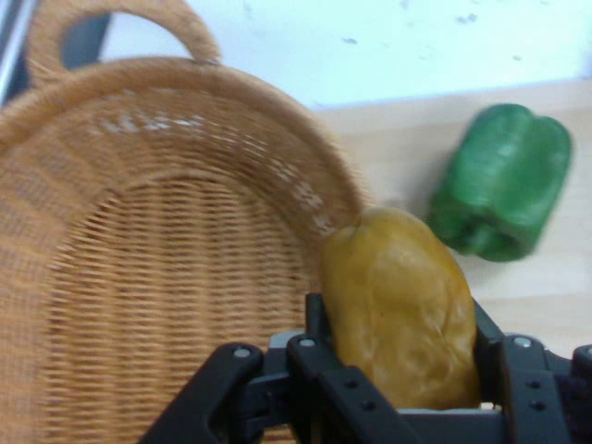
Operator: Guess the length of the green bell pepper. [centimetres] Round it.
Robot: about 9 centimeters
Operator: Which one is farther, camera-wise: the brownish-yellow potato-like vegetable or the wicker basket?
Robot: the wicker basket
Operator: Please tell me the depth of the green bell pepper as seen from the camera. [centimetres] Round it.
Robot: about 30 centimeters
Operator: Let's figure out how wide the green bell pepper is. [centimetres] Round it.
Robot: about 6 centimeters
